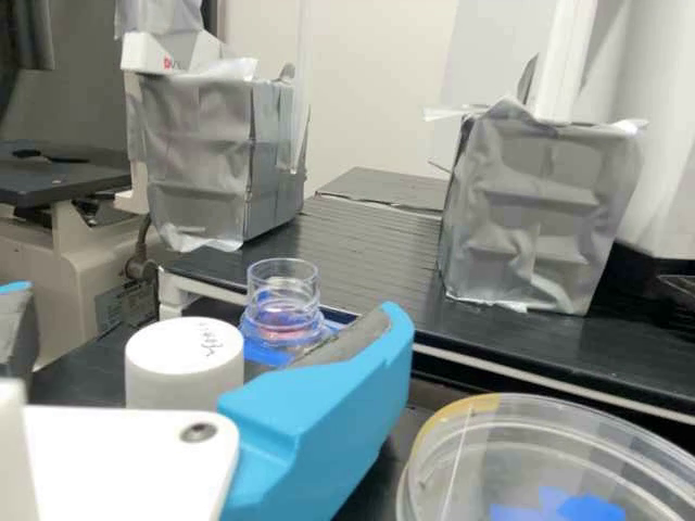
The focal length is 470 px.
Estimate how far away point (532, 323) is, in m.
0.28
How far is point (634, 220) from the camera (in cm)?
30.3
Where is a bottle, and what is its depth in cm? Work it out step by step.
Position in the image: (283, 295)
Opposite edges: (242, 319), (319, 303)
Apparent size = sqrt((319 - 242)**2 + (319 - 303)**2) = 79 px
Real size ~ 3.8 cm
Distance = focal length * real size / apparent size = 470 * 3.8 / 79 = 22.6 cm
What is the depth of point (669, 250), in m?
0.29
